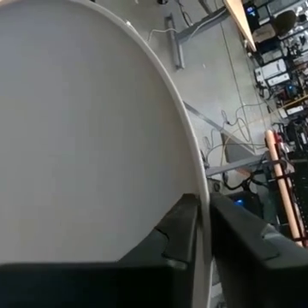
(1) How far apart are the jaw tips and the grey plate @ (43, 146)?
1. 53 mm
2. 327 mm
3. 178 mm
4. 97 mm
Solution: 4
